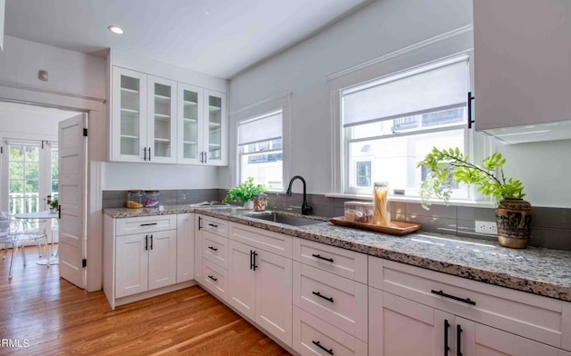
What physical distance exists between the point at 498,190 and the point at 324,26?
1947 mm

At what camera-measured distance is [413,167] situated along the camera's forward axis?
2.01m

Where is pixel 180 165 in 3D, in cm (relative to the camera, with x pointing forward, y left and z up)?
(372, 143, 17)

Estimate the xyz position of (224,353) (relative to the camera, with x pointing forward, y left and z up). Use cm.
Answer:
(195, 44, -126)

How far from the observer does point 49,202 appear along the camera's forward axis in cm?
440

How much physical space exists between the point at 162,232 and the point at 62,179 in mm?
1607

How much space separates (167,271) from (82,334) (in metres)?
0.88

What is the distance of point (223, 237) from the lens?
2.60 metres

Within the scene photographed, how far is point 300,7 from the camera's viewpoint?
2.22 metres

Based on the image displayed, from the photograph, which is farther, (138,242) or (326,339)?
(138,242)

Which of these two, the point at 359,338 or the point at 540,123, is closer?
the point at 540,123

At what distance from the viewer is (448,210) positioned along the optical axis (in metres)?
1.73

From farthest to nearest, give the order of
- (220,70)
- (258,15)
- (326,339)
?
(220,70) → (258,15) → (326,339)

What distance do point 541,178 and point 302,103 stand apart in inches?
75.1

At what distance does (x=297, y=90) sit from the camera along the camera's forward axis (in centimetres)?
280

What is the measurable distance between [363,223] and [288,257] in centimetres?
56

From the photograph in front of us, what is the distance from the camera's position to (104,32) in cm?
260

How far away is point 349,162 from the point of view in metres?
2.39

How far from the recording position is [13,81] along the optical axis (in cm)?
266

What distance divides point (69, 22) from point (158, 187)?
1909mm

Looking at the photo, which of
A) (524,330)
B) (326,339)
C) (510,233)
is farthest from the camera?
(326,339)

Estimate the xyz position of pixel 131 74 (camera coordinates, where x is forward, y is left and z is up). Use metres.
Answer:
(3.05, 1.73, 1.16)

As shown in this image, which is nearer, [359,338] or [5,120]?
[359,338]
